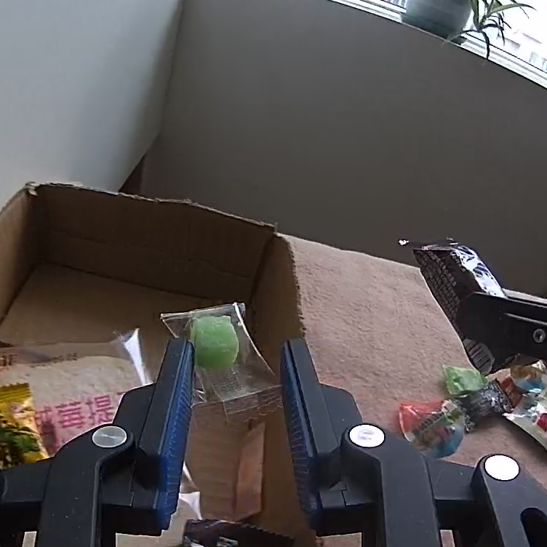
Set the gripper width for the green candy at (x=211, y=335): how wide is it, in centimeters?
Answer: ~1.3 centimeters
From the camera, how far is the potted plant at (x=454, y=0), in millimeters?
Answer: ~683 millimeters
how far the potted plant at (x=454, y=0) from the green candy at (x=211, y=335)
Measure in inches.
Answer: ~33.1 inches
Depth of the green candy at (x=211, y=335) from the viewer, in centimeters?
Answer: ~12.2 centimeters
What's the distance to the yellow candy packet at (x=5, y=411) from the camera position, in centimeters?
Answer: ~15.0 centimeters
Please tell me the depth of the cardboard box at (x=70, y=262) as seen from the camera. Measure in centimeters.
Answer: ~28.9 centimeters
